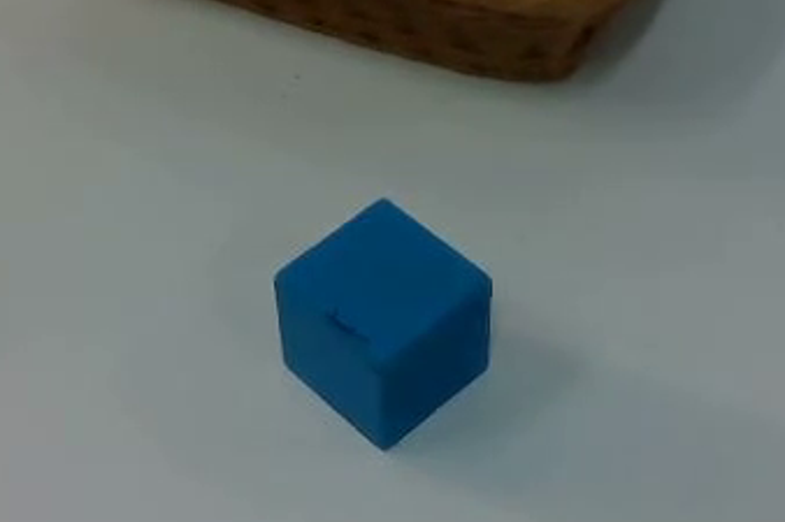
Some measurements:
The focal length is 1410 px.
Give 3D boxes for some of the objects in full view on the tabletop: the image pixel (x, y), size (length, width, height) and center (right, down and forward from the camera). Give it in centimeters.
1. blue cube: [382, 319], [5.2, 5.2, 4.8], [-0.3, 2.4, 45.7] cm

